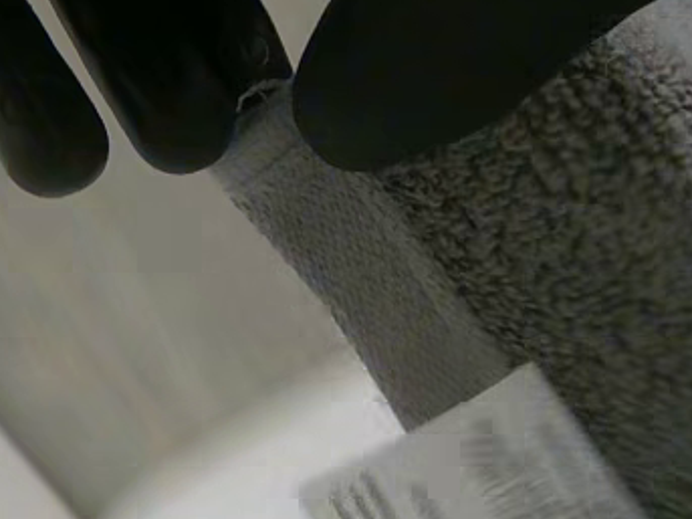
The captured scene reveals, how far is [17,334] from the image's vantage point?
0.59 m

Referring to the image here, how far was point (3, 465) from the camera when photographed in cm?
56.4

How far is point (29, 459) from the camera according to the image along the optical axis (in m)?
0.61

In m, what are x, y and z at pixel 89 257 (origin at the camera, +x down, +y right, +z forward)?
(-0.001, -0.193, 0.584)

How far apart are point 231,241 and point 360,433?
0.566ft

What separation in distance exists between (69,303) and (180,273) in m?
0.09

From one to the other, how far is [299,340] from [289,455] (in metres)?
0.11

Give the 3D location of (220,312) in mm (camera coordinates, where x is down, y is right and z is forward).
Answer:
(40, -99, 620)

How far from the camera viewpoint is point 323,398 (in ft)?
1.92

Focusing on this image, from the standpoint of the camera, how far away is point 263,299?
62.3 centimetres

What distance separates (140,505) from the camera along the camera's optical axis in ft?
1.94

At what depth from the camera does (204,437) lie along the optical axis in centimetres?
62.3

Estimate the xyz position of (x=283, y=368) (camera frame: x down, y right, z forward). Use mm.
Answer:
(86, -51, 642)

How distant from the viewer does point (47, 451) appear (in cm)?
62.8

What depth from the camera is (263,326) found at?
2.070ft

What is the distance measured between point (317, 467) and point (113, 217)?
0.755 ft

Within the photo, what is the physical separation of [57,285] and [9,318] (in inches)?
1.80

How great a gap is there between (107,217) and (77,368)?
0.418ft
